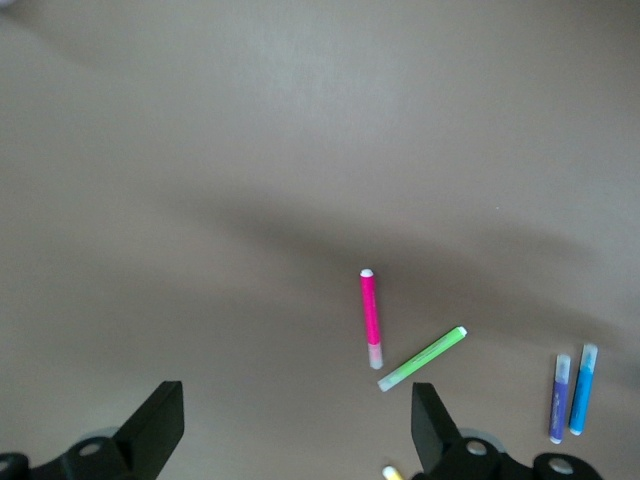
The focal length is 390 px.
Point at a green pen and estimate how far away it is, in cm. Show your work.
Pixel: (445, 342)
Endpoints: (380, 388), (464, 329)
Size in the image = √((464 − 380)² + (388 − 329)²) = 103 px
Actual size ≈ 13.4 cm
Distance from the camera = focal length × actual size / size in the image = 390 × 13.4 / 103 = 50.7 cm
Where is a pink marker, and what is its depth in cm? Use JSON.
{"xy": [367, 282], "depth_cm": 46.3}
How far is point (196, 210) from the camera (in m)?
0.447
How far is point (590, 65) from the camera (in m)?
0.419
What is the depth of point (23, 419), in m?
0.512
